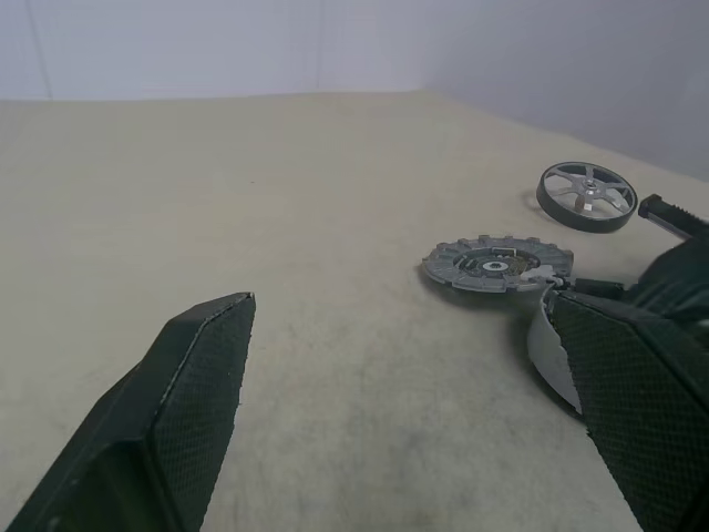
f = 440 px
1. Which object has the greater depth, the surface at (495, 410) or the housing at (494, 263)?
housing at (494, 263)
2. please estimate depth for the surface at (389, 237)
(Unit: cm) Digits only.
31.5
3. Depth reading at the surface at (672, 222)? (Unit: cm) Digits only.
23.7
